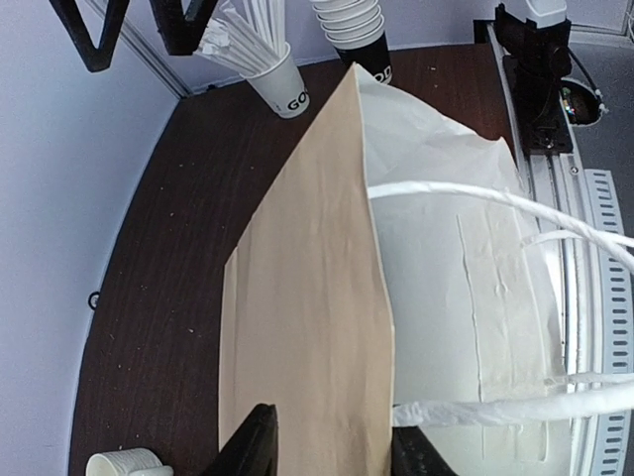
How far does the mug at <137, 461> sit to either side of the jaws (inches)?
Left 10 in
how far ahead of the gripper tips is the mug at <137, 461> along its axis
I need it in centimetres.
12 cm
